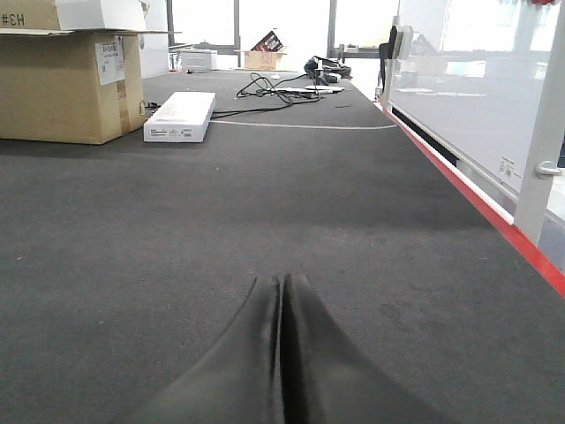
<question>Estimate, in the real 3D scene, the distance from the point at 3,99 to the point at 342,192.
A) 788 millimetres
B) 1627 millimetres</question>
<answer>A</answer>
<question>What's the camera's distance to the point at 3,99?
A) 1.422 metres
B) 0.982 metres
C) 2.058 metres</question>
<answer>B</answer>
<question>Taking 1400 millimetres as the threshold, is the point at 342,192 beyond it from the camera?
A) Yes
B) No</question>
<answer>B</answer>
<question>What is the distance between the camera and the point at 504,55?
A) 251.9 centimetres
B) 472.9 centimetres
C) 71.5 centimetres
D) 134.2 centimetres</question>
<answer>C</answer>
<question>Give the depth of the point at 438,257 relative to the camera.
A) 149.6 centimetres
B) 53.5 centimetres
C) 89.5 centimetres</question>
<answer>B</answer>
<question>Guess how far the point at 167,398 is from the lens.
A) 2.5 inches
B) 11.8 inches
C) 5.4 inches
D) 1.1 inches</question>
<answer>A</answer>
